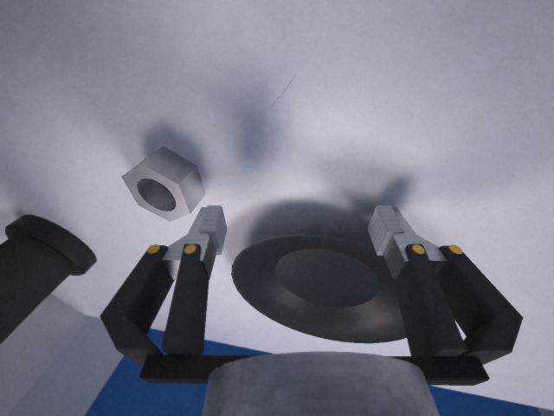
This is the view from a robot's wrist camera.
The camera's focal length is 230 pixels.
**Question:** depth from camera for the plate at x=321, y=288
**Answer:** 187 millimeters

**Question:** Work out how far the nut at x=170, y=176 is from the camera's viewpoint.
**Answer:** 125 millimeters

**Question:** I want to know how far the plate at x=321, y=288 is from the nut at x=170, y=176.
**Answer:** 141 millimeters

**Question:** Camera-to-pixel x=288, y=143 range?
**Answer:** 114 millimeters

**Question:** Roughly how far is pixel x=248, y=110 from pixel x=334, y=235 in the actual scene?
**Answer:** 92 millimeters

